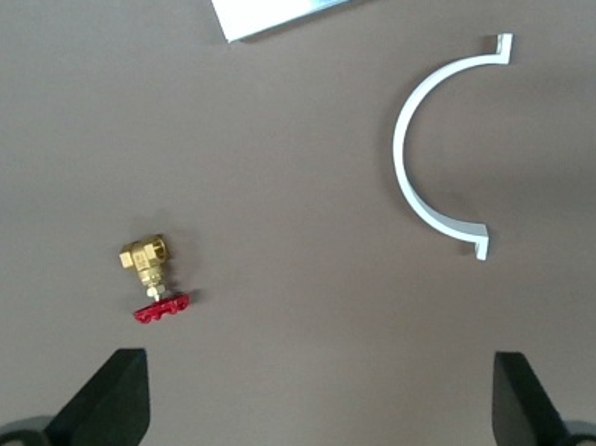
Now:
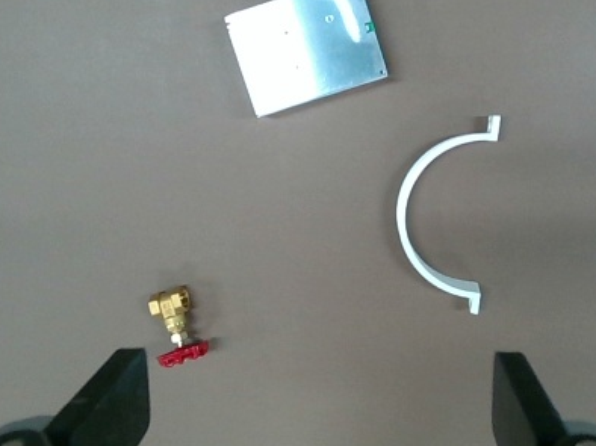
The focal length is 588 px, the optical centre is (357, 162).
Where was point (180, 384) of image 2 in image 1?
[160, 341]
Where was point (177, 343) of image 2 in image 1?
[154, 298]
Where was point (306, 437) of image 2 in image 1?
[300, 391]
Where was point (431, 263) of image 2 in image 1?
[433, 204]
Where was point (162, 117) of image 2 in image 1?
[121, 45]
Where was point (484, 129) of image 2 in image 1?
[493, 50]
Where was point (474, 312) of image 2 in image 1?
[481, 257]
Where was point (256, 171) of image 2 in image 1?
[232, 105]
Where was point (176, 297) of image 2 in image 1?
[149, 247]
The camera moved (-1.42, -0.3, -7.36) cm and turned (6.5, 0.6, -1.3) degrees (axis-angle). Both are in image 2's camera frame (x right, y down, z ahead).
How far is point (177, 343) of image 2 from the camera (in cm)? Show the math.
In image 1: (154, 298)
Lens distortion: small
Without the rotation = (154, 298) rotated by (-6.5, -0.6, 1.3) degrees = (136, 366)
Shift in x = 136 - 177 = -41 px
Pixels from centre = 136 - 357 = -221 px
Depth = (focal length * move right - pixels from centre * move ahead) / shift = (588 * (-1.42) - (-221) * (-7.36)) / (-41) = (-834.96 - 1626.56) / (-41) = -2461.52 / (-41) = 60.0 cm
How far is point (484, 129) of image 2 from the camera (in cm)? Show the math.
In image 1: (493, 50)
Lens distortion: small
Without the rotation = (493, 50) rotated by (-6.5, -0.6, 1.3) degrees = (486, 121)
Shift in y = 121 - 129 = -8 px, too small to triangulate
Depth by eye ~ 59.2 cm
